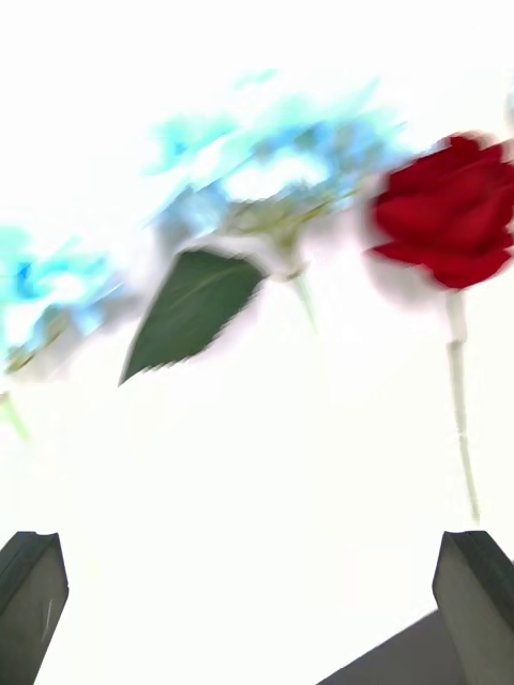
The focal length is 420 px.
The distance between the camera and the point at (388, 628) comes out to 43 centimeters.
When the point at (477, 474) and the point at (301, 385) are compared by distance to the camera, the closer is the point at (301, 385).
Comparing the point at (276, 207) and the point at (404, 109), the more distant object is the point at (404, 109).
